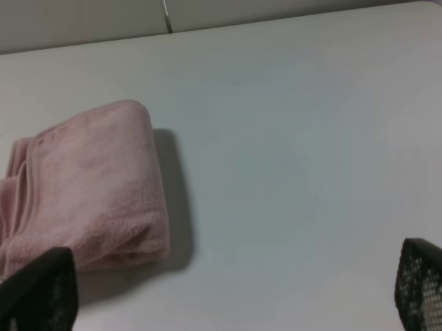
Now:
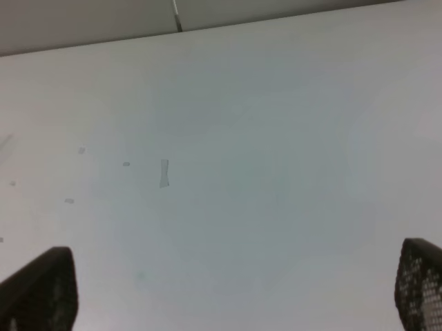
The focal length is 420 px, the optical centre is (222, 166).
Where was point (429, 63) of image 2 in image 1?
[418, 65]
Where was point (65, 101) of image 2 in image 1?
[54, 101]
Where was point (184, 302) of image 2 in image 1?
[174, 304]
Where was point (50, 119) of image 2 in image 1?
[39, 120]
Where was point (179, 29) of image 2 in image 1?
[170, 31]
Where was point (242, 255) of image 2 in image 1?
[232, 257]
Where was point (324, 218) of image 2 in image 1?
[313, 220]
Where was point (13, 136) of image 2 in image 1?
[1, 137]
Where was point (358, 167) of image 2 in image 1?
[347, 168]
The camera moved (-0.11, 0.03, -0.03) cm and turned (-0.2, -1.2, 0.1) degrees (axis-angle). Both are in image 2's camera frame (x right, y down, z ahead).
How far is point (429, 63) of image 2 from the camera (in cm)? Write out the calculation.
In image 1: (418, 65)
Lens distortion: small
Without the rotation = (418, 65) rotated by (0.2, 1.2, -0.1) degrees = (429, 62)
Parallax in y = 62 - 63 = -1 px, too small to triangulate
Estimated depth: about 55.5 cm
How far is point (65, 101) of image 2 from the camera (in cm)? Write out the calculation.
In image 1: (54, 101)
Lens distortion: small
Without the rotation = (54, 101) rotated by (0.2, 1.2, -0.1) degrees = (64, 100)
Parallax in x = 64 - 65 = -1 px, too small to triangulate
Estimated depth: about 58.9 cm
